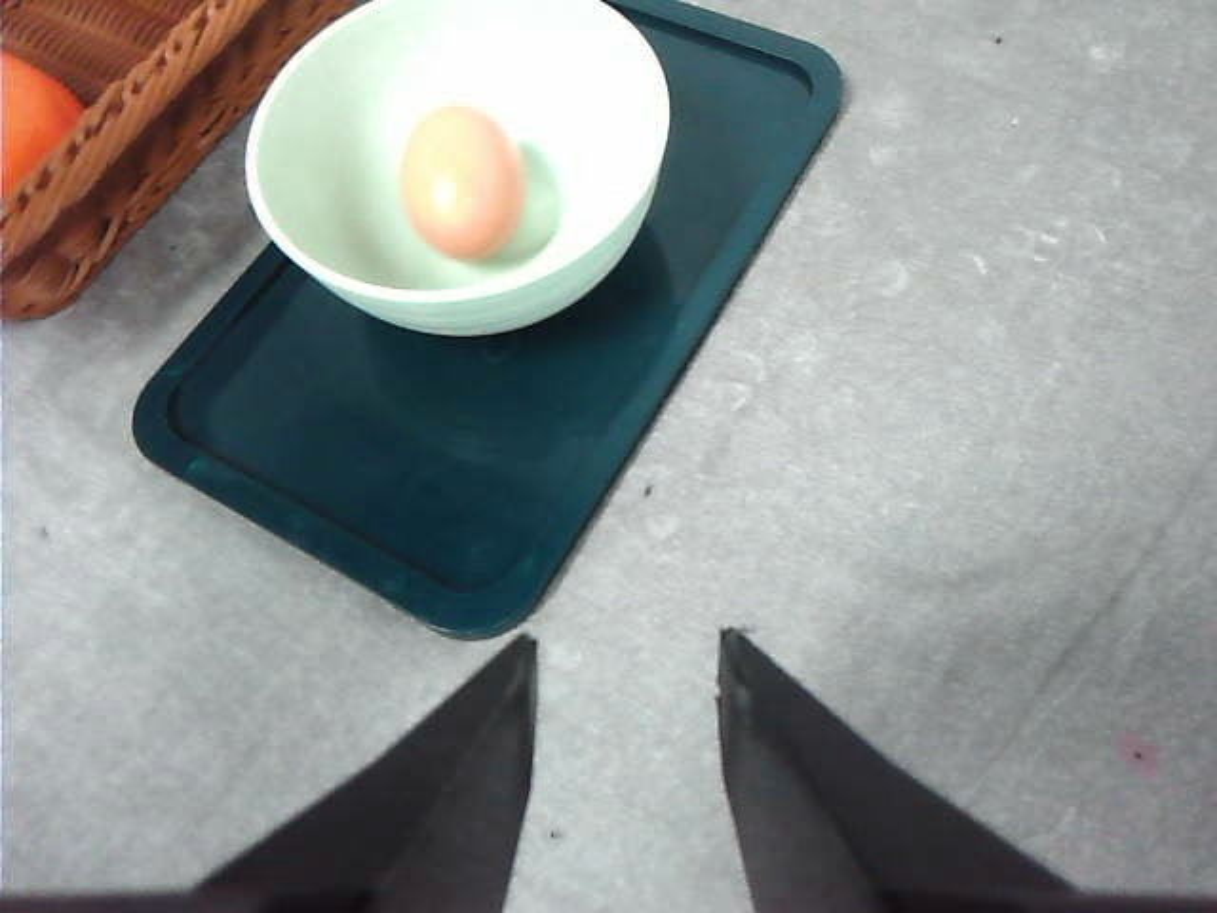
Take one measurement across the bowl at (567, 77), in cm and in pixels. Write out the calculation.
True size ≈ 12.8 cm
Edges: (246, 167), (658, 167)
Size in pixels = 658 - 246 = 412 px
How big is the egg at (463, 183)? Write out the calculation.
True size ≈ 5.1 cm
Edges: (463, 105), (463, 257)
Size in pixels = 257 - 105 = 152 px
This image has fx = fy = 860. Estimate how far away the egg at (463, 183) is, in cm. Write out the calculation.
Depth = focal length * true size / size in pixels = 860 * 5.1 / 152 = 28.9 cm
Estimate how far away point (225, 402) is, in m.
0.304
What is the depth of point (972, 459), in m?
0.279
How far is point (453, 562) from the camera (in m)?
0.273
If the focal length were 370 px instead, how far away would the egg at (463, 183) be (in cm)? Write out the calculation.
Depth = focal length * true size / size in pixels = 370 * 5.1 / 152 = 12.4 cm
